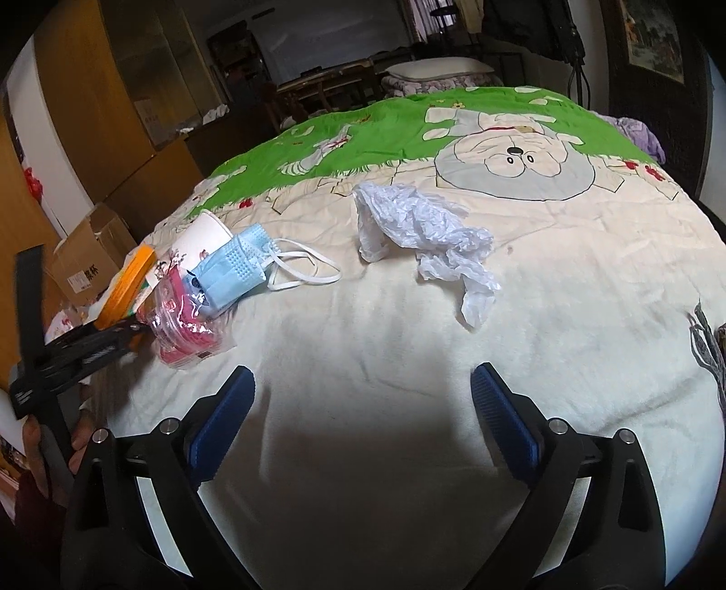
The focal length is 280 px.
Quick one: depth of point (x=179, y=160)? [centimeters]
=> about 72.7 cm
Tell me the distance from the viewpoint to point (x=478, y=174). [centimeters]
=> about 21.7 cm
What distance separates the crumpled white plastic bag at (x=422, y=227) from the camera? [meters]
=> about 0.138 m
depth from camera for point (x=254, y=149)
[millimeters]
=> about 605 mm
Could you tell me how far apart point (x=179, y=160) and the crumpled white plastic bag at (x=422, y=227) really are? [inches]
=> about 38.6 in
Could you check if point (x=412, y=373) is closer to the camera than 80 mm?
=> no
